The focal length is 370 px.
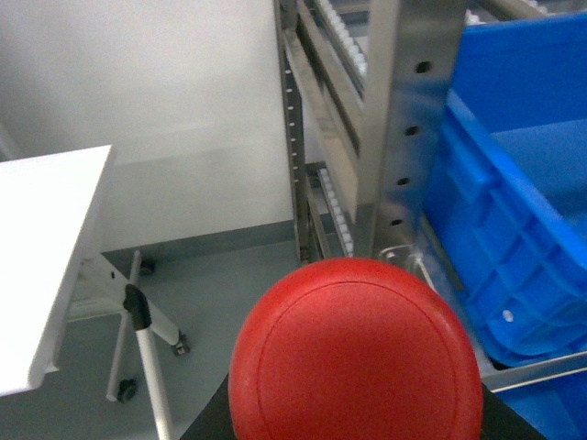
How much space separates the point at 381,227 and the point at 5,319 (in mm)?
464

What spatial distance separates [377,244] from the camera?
0.39 metres

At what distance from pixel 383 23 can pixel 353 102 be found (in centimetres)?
34.7

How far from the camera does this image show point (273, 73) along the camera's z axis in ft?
3.35

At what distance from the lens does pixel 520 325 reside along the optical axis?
30.7cm

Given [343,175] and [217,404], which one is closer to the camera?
[217,404]

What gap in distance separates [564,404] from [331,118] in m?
0.78

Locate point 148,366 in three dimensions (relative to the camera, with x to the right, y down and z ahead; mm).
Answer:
(-349, 309, 825)

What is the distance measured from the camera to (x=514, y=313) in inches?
12.18

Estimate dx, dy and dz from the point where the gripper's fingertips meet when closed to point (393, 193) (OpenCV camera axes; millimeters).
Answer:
(73, -55, 239)

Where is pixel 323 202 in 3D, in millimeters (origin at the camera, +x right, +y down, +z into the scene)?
(63, -86, 1173)

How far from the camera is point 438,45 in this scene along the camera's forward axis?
25.5 cm

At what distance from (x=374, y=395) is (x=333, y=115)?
1.948 ft

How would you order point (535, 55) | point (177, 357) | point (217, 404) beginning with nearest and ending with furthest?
point (217, 404), point (535, 55), point (177, 357)

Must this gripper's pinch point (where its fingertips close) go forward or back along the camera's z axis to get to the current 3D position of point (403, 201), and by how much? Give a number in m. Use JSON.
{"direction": "forward", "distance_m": 0.248}

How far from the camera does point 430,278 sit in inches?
15.43

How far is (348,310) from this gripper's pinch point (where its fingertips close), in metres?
0.03

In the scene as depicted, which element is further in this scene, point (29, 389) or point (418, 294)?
point (29, 389)

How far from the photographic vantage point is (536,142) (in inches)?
20.79

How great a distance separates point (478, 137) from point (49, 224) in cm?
60.4

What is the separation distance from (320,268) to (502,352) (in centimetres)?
33.9

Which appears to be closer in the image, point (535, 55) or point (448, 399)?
point (448, 399)

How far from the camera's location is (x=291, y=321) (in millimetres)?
61

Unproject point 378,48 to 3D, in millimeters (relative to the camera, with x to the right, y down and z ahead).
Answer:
(54, -131, 266)

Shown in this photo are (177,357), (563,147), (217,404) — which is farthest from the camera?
(177,357)

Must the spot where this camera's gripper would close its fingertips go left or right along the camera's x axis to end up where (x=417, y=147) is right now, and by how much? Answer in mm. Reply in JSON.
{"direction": "right", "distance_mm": 86}

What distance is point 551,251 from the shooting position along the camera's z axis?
24.5 cm
